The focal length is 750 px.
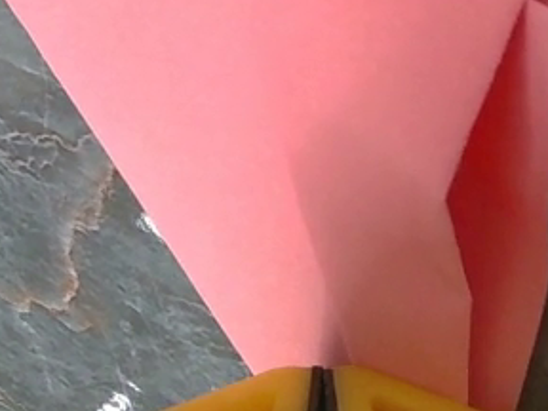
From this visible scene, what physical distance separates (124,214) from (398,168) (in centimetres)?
4.8

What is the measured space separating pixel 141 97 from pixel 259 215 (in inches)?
0.87

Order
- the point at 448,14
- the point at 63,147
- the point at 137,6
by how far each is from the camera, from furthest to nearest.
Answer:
the point at 63,147, the point at 137,6, the point at 448,14

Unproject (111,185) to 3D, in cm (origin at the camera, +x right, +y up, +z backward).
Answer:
(-2.3, 0.3, -11.0)

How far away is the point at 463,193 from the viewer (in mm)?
74

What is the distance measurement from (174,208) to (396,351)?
0.118ft

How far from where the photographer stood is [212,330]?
0.11 meters

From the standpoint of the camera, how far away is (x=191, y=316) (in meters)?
0.11

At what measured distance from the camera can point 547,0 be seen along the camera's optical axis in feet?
0.20

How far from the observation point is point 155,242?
109 millimetres

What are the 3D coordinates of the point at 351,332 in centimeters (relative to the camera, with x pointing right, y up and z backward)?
(1.0, -1.5, -9.2)

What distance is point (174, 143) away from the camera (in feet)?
0.32

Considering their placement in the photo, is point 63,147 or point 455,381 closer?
point 455,381

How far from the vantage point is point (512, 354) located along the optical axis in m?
0.08

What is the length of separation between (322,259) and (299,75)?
23 mm

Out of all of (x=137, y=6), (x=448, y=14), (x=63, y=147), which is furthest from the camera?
(x=63, y=147)

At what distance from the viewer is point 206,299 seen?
0.353 ft

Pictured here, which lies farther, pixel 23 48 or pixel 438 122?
pixel 23 48

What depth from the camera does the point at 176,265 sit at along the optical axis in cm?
10.9

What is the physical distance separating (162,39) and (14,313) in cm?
7.6

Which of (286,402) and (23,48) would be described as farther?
(23,48)

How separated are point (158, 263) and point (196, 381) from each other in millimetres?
20

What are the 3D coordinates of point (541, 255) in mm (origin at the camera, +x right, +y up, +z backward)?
(26, -5, -72)
